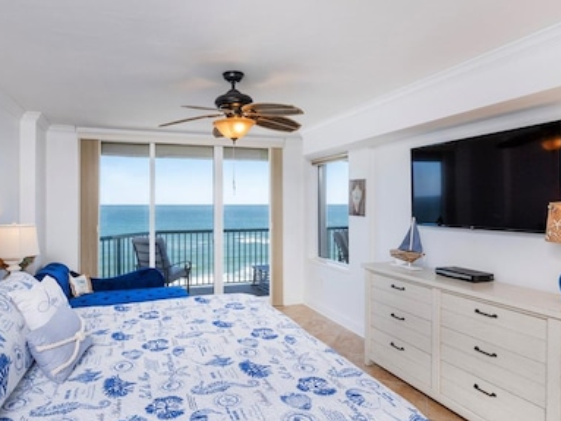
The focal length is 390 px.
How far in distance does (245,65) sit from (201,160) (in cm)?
282

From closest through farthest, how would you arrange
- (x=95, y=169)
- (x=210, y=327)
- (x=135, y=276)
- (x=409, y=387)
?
1. (x=210, y=327)
2. (x=409, y=387)
3. (x=135, y=276)
4. (x=95, y=169)

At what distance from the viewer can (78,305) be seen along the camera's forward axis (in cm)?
320

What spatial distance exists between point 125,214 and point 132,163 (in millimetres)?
697

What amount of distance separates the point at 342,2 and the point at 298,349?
1.76 m

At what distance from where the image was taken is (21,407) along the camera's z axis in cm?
142

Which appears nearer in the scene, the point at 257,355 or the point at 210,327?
the point at 257,355

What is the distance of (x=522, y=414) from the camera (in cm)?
244

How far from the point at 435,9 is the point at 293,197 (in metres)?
3.86

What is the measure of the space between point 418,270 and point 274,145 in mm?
2805

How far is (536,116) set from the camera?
2787 millimetres

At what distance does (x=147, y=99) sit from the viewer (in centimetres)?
339

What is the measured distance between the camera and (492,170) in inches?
117

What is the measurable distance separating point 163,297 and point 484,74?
3.08 meters

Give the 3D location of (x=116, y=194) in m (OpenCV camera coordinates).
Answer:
(-2.20, -0.22, 4.91)

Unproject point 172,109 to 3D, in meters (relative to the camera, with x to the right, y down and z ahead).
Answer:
(-1.12, -1.03, 3.78)

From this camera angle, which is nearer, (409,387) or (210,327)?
(210,327)

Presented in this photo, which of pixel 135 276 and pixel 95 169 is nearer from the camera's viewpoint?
pixel 135 276

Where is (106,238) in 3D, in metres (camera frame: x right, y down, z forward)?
(-2.37, 0.37, 4.99)

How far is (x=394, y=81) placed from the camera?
3.15 m

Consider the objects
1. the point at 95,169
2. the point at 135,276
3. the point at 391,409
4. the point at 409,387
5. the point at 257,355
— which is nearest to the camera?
the point at 391,409

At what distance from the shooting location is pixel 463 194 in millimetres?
3232

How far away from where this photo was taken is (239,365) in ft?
6.22
